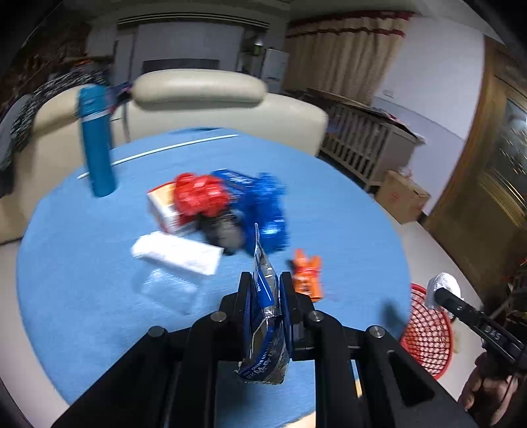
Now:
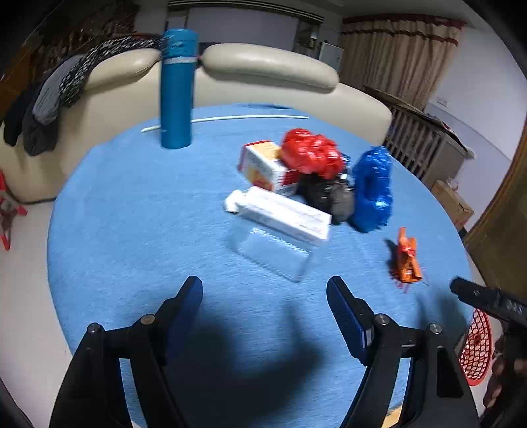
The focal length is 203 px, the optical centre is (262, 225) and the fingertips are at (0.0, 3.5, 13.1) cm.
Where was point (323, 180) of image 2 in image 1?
[209, 218]
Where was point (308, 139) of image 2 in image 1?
[191, 183]
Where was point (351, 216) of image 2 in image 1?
[244, 245]
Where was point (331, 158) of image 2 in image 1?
[211, 198]
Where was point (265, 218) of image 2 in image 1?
[160, 261]
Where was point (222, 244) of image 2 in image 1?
[129, 288]
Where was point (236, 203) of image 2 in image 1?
[138, 250]
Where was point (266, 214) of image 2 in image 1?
[160, 257]
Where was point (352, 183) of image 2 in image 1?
[237, 216]
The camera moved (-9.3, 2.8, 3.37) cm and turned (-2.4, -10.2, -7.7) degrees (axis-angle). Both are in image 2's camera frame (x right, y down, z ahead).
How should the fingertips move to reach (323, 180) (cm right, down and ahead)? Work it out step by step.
In image 1: (209, 218)
Lens distortion: small
Corrected for the turn = (209, 218) rotated by (2.4, 10.2, 7.7) degrees = (248, 205)
Parallax in x = 248 - 323 = -75 px
Pixels from centre = 248 - 262 = -14 px
Depth = (focal length × move right - pixels from centre × move ahead) / parallax = (203 × (-9.3) - (-14) × 3.37) / (-75) = (-1887.9 - (-47.18)) / (-75) = -1840.72 / (-75) = 24.5 cm
Right of the camera ≈ 7.8 cm
Down from the camera ≈ -5.7 cm
Offset = (right, down, depth) - fingertips = (7.8, -5.7, 24.5) - (0.0, 3.5, 13.1) = (7.8, -9.2, 11.4) cm
Between the fingers? no
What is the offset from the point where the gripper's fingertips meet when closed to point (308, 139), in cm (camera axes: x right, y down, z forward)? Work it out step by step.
In image 1: (191, 183)
Lens distortion: too large to triangulate
Estimated depth ≈ 22.3 cm
Right of the camera ≈ 5.5 cm
Down from the camera ≈ -10.3 cm
Offset = (right, down, depth) - fingertips = (5.5, -10.3, 22.3) - (0.0, 3.5, 13.1) = (5.5, -13.8, 9.2) cm
Between the fingers? no
